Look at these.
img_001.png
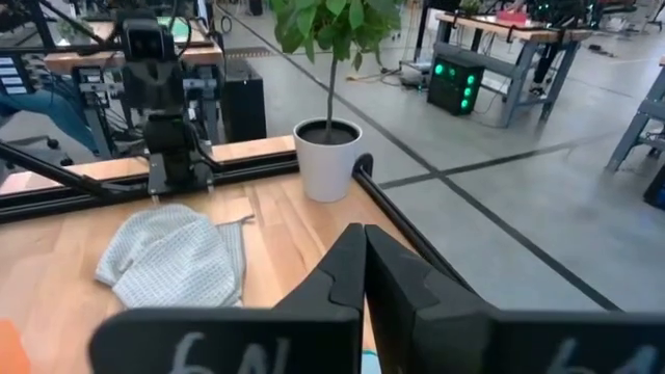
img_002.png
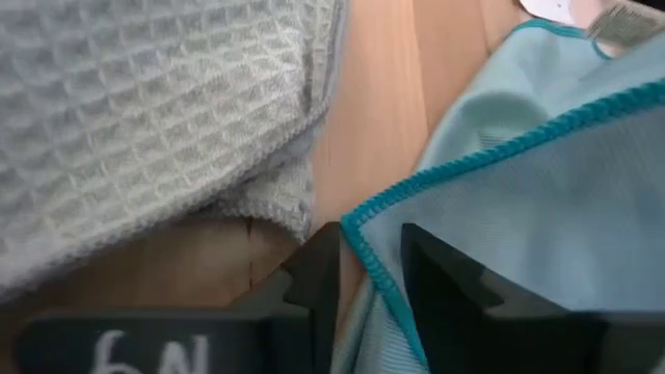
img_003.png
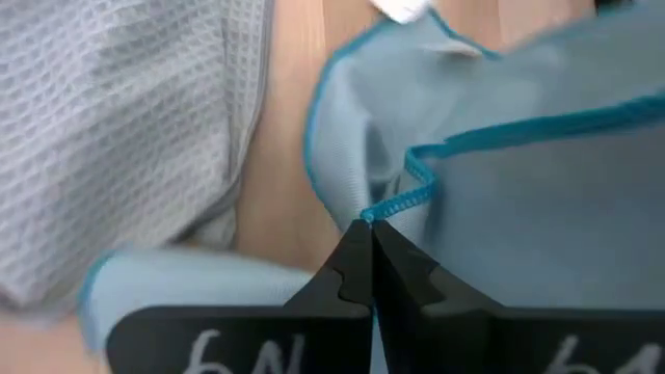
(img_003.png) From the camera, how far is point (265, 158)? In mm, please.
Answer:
Around 216 mm
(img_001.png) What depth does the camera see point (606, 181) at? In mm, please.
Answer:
Around 2425 mm
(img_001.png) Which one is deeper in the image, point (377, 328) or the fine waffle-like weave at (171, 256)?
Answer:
The fine waffle-like weave at (171, 256)
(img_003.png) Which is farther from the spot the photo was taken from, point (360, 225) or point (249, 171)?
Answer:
Point (249, 171)
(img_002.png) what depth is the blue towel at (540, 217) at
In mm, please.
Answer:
Around 139 mm
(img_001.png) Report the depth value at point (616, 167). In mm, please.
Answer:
Around 2600 mm
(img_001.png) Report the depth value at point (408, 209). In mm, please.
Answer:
Around 2063 mm
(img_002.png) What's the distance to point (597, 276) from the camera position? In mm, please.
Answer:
Around 143 mm
